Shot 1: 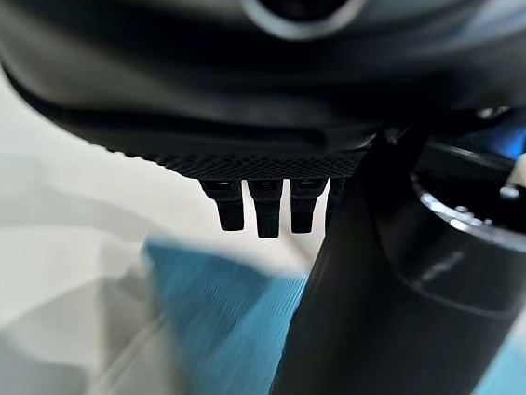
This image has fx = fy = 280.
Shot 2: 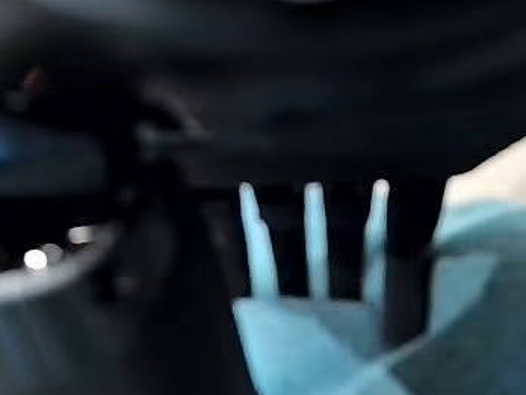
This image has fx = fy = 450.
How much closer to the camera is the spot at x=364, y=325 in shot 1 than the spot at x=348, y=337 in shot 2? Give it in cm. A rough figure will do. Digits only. 6
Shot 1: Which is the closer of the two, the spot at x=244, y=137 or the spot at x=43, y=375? spot at x=244, y=137
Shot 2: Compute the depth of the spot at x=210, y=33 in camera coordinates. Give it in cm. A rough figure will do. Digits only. 5
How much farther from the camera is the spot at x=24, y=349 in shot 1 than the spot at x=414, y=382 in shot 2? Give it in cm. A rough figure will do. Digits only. 3
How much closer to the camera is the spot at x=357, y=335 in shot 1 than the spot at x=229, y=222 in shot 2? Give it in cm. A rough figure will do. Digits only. 5
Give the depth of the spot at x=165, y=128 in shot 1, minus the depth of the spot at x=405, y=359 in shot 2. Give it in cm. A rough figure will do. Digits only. -4
